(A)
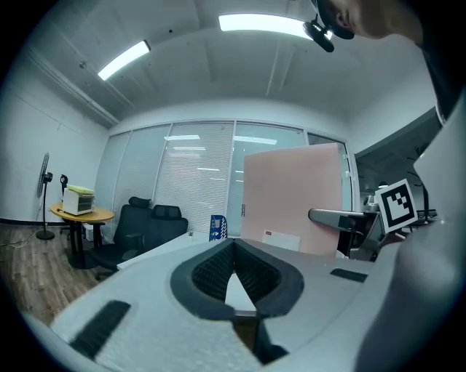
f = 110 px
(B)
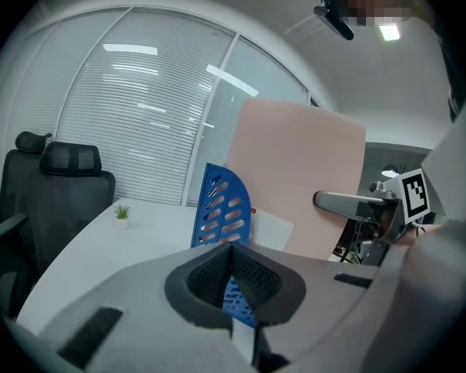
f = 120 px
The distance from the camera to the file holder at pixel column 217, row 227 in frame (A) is 0.88 m.
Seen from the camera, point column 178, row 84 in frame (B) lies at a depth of 0.66 m.
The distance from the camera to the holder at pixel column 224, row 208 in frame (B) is 0.21 m.
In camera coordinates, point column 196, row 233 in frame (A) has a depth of 1.38 m.
